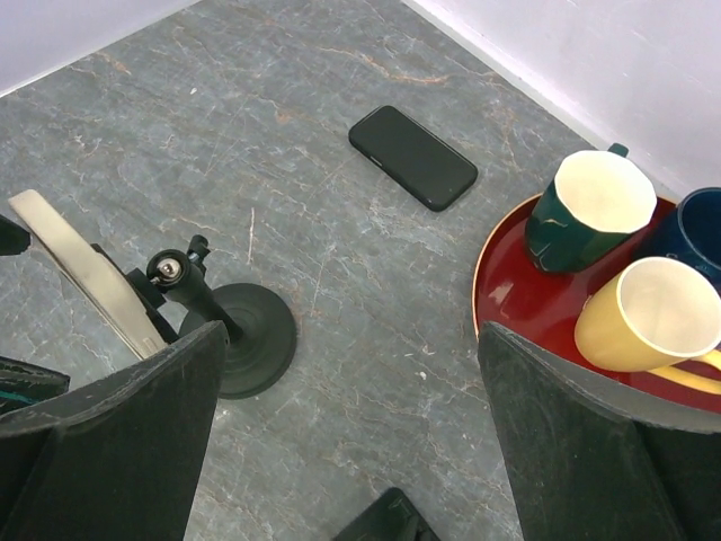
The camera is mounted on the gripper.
measured depth of the point at <469, 327>: 17.1 inches
greater camera distance (the point at <145, 88>, the point at <687, 425>): The point at <145, 88>
farther target (the point at <210, 104>, the point at <391, 418>): The point at <210, 104>
the point at <469, 327> distance from the point at <687, 425>: 14.8 inches
